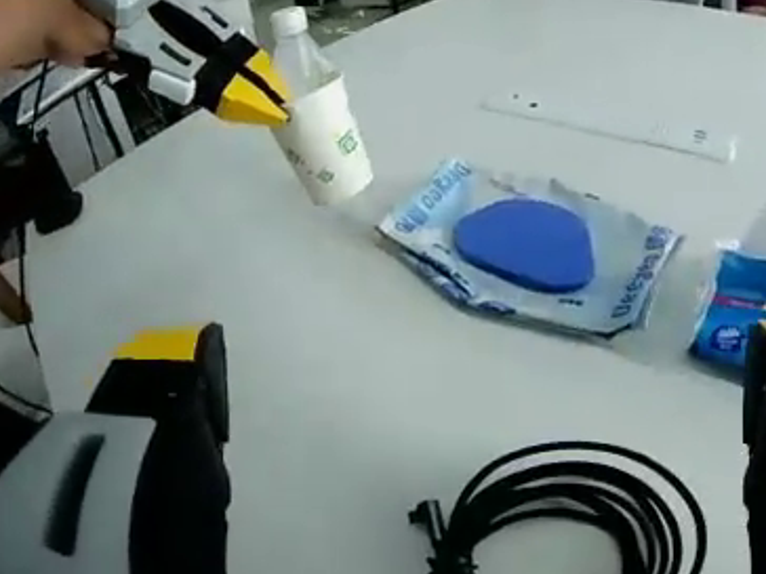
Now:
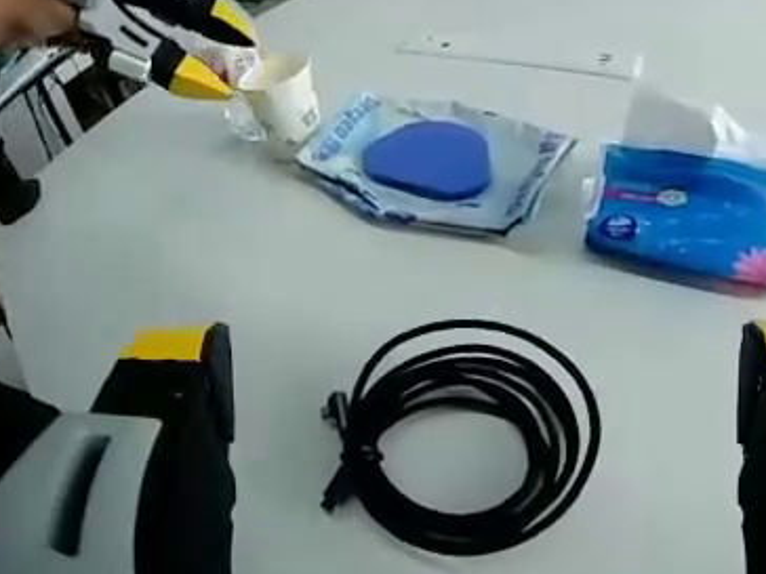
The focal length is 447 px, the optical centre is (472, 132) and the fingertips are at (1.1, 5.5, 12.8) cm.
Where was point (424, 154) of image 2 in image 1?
[521, 237]
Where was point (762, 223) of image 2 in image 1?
out of view
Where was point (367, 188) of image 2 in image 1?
[458, 270]
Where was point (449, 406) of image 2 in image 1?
[547, 516]
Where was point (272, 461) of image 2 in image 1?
[353, 560]
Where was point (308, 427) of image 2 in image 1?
[395, 530]
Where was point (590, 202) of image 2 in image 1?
[700, 310]
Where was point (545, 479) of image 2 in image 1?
out of view
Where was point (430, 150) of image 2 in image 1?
[528, 233]
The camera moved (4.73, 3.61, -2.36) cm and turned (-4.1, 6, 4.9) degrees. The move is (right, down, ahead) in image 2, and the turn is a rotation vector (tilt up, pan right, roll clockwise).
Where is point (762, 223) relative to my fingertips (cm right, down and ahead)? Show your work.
Same point in image 1: out of view, so can't triangulate
Depth by eye ≈ 22.8 cm
Right of the camera ≈ 17.8 cm
Down from the camera ≈ 5.6 cm
Offset = (right, down, depth) - fingertips = (17.8, 5.6, 22.8) - (1.1, 5.5, 12.8) = (16.7, 0.1, 10.0) cm
Between the fingers? no
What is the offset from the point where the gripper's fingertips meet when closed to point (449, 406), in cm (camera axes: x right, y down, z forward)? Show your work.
Same point in image 1: (547, 516)
Lens distortion: too large to triangulate
Depth by eye ≈ 20.0 cm
Right of the camera ≈ -1.2 cm
Down from the camera ≈ 14.3 cm
Offset = (right, down, depth) - fingertips = (-1.2, 14.3, 20.0) - (1.1, 5.5, 12.8) = (-2.3, 8.8, 7.2) cm
Between the fingers? no
